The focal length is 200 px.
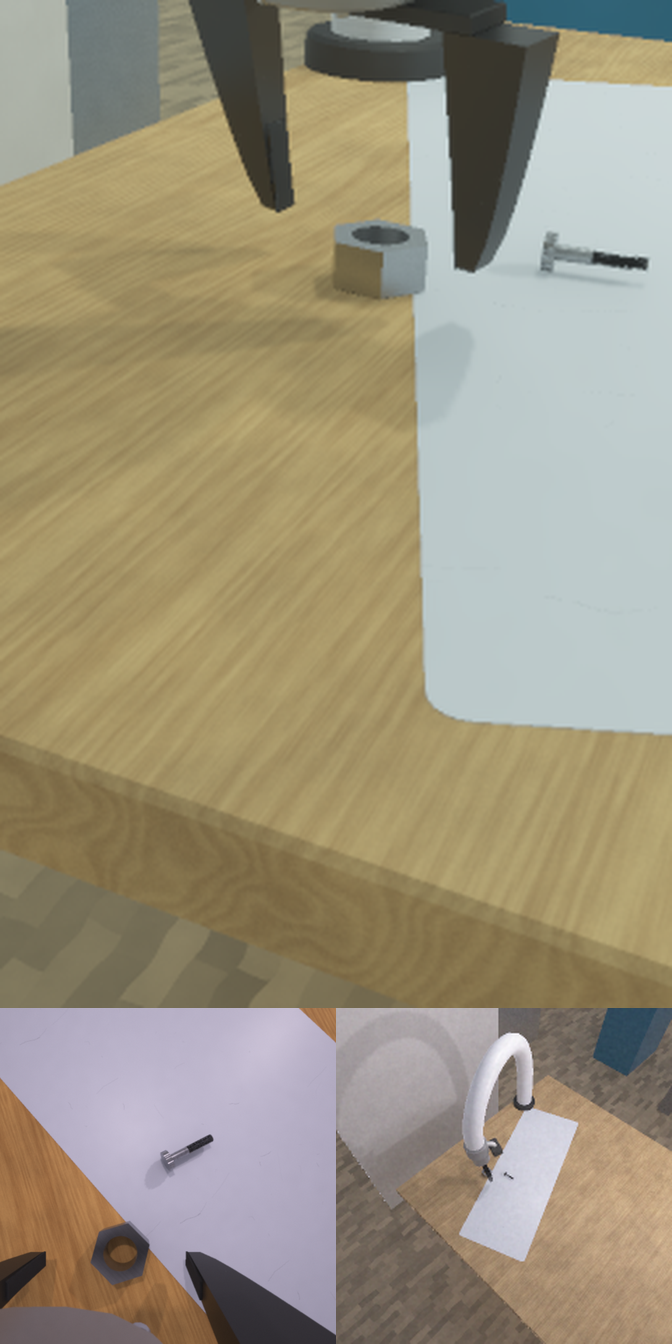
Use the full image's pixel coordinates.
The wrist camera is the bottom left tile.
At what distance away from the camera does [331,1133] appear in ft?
0.55

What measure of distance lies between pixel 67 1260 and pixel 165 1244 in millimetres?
68

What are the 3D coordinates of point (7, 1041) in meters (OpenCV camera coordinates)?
(-0.124, -0.105, 0.143)

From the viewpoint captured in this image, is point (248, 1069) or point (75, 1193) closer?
point (75, 1193)

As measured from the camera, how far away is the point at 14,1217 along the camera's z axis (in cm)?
12.8

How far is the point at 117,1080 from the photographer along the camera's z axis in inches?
5.93

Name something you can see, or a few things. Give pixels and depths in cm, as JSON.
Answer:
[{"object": "bolt", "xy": [172, 1157], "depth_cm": 13.8}, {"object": "nut", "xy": [114, 1266], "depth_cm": 12.1}]

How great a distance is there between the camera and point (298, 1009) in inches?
7.08

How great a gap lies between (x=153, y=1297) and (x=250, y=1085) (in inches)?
6.85

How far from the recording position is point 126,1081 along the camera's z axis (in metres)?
0.15

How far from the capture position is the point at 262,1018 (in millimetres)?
174

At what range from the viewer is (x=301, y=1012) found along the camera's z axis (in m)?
0.18

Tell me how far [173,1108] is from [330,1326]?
18.7cm

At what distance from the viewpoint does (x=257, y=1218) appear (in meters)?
0.15

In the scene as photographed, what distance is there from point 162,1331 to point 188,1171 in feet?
0.36

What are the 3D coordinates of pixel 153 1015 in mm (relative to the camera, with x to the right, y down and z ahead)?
(-12, -131, 162)

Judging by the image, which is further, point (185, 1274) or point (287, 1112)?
point (287, 1112)

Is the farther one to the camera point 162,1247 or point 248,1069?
point 248,1069
